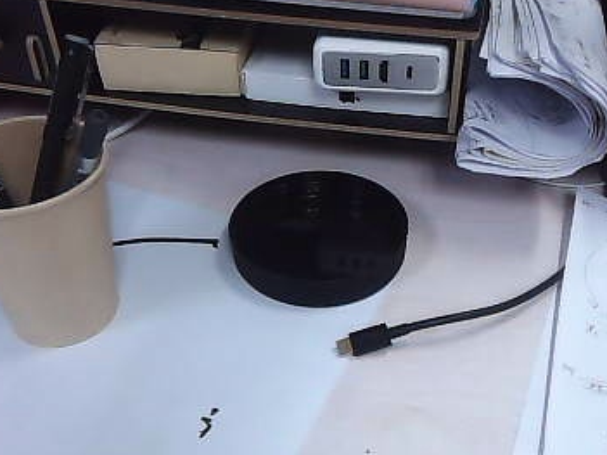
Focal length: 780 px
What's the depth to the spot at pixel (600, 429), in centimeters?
34.4 cm

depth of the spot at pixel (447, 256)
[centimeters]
43.9 cm

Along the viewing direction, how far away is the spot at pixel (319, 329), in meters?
0.399 m

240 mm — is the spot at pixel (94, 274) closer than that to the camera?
No

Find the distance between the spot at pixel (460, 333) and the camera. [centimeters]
39.4 cm

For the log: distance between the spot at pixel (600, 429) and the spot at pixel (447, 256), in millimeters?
131 mm

